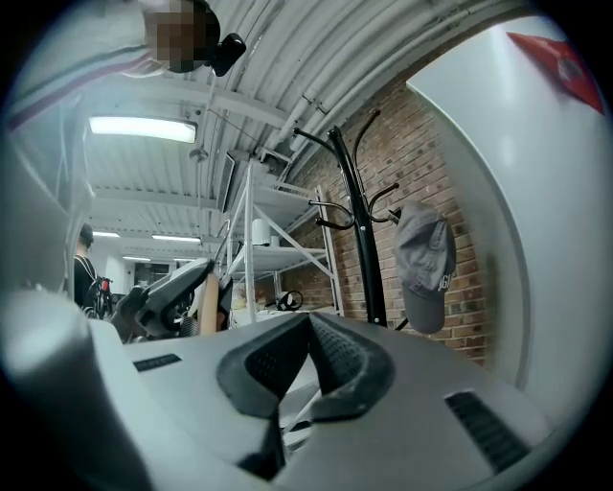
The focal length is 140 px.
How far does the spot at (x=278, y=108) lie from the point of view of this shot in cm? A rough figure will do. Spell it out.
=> One hundred seventeen centimetres
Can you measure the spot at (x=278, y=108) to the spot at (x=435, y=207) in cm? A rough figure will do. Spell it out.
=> One hundred sixty-five centimetres
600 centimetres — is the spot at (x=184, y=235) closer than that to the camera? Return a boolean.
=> True
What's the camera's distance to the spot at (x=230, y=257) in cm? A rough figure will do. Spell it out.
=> One hundred forty-seven centimetres
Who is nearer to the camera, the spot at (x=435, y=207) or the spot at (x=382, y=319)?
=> The spot at (x=382, y=319)
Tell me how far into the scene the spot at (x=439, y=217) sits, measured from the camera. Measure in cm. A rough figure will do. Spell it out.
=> Twenty centimetres
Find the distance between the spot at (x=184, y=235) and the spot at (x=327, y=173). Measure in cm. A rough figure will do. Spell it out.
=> Three hundred seventy-six centimetres
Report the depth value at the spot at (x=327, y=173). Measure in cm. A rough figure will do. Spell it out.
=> One hundred twenty-seven centimetres
